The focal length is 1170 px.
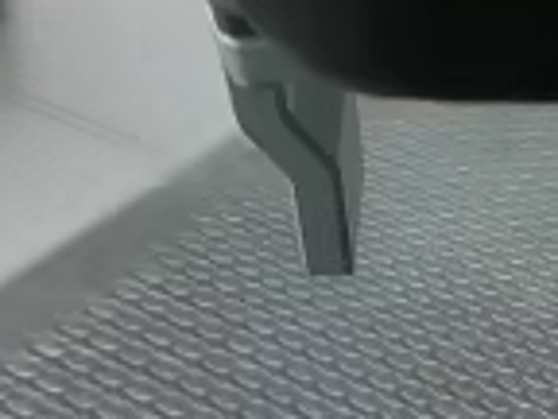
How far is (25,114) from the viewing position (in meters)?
2.219

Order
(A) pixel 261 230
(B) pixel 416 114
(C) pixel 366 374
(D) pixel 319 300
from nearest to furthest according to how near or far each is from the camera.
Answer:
(C) pixel 366 374, (D) pixel 319 300, (A) pixel 261 230, (B) pixel 416 114

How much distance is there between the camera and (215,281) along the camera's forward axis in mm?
718

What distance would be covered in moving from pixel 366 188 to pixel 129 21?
1.217 m

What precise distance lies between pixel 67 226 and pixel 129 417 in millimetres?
1336

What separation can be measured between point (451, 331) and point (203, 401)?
15.1cm

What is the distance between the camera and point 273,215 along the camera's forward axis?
77.9 cm

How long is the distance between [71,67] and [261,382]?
1.520 meters

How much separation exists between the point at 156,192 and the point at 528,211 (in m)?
0.250

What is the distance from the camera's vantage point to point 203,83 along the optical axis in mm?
1922

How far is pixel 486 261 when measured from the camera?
29.37 inches

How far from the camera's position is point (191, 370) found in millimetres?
655

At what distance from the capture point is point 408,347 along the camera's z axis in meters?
0.674

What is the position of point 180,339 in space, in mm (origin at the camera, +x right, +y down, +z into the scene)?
(-54, 72, 675)

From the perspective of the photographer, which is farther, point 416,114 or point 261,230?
point 416,114

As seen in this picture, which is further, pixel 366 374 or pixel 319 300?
pixel 319 300

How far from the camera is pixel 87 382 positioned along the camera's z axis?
0.646m

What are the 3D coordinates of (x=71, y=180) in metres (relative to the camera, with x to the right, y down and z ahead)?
(-0.337, -0.049, 2.040)

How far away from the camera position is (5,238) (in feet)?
6.261

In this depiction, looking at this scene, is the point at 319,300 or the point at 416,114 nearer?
the point at 319,300

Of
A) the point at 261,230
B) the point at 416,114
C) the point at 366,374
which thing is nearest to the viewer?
the point at 366,374

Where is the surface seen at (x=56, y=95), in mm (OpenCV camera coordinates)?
(-382, -200, 2149)

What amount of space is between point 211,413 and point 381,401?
9.0 centimetres
